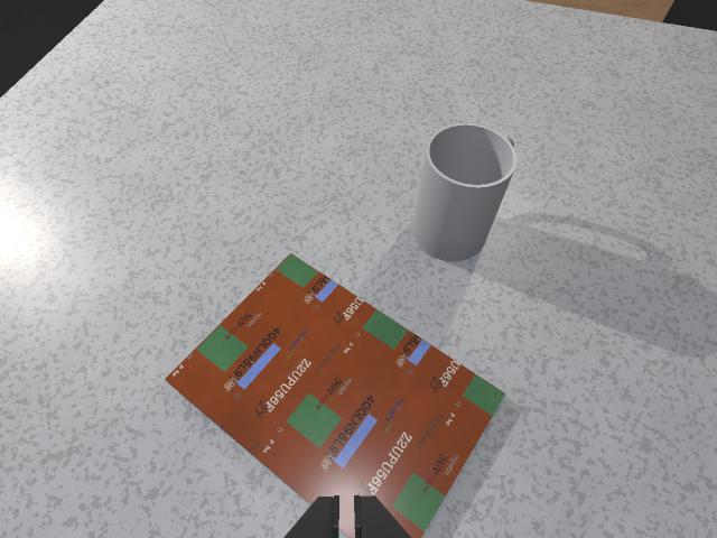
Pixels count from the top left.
What's the distance to the book located at (338,397) from the camera position (cm)? Don't use digits. forty-one centimetres
Camera-to-mug located at (457,206) range (cm)? Don't use digits. forty-three centimetres
Could you check if the spot at (611,344) is closer to the camera than 20 centimetres? no
The spot at (352,498) — depth (cm)? Don't use digits. thirty-seven centimetres
How far from the camera would you say the spot at (376,235) is (cm)? Don't use digits. fifty-one centimetres
Say which is nearer to the lens: the spot at (640,224) or the spot at (230,111). the spot at (640,224)
